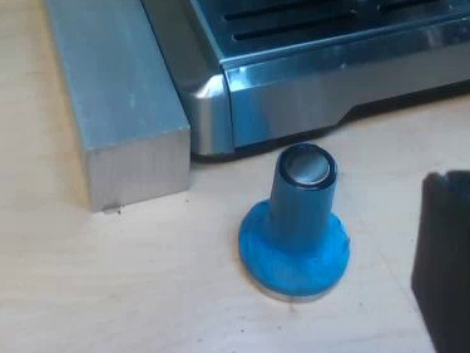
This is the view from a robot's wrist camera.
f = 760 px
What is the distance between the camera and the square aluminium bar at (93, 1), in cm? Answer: approximately 40.5 centimeters
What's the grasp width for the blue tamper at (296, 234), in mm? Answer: approximately 44 millimeters
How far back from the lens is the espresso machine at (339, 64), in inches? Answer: approximately 14.7 inches
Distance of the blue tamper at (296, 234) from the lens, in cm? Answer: approximately 32.5 centimeters
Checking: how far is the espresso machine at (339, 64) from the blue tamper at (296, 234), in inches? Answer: approximately 3.6 inches
